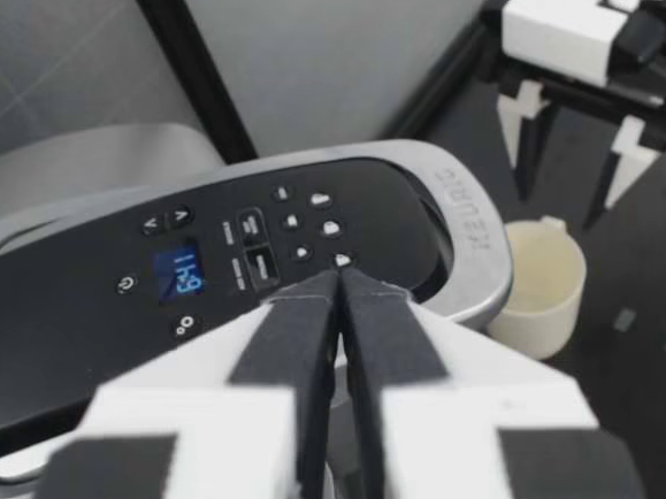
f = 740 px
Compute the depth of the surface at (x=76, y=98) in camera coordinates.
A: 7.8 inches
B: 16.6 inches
B
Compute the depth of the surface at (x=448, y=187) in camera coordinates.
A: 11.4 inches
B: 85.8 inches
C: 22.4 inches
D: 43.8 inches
A
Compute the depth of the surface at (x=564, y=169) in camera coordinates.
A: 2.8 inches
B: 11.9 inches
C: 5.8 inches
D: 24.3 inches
D
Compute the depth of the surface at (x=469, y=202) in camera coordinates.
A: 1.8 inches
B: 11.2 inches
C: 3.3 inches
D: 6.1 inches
B
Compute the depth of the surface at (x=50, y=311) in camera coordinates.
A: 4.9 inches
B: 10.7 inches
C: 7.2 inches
B
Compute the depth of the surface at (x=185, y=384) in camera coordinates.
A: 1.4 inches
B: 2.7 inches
B
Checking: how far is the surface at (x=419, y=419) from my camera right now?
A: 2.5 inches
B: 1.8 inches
A
